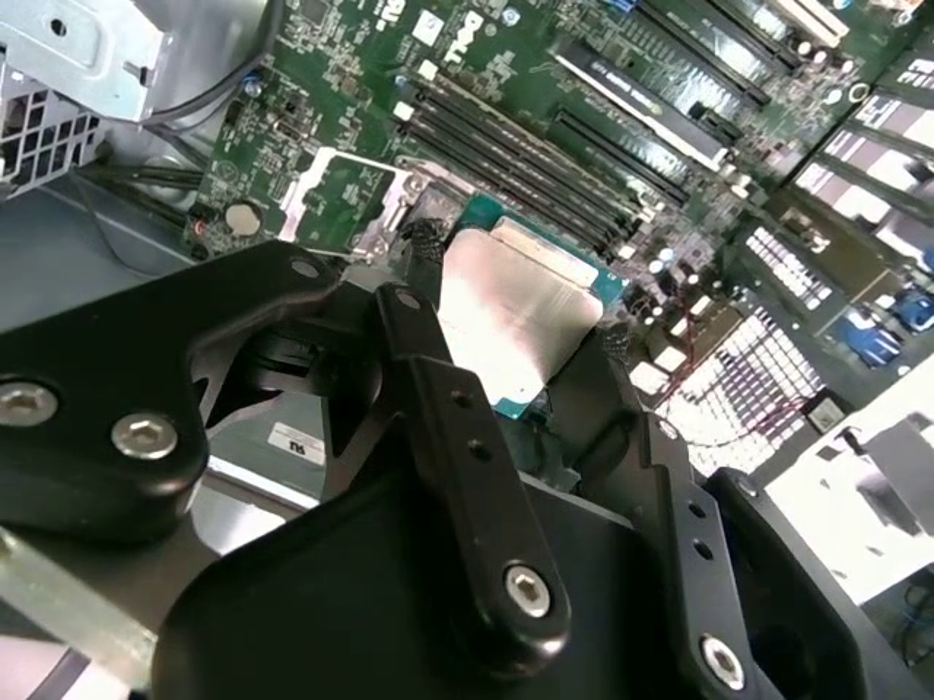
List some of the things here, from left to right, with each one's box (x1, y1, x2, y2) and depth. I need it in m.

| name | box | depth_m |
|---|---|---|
| green motherboard | [185, 0, 915, 273] | 0.313 |
| black RAM module | [555, 109, 689, 209] | 0.315 |

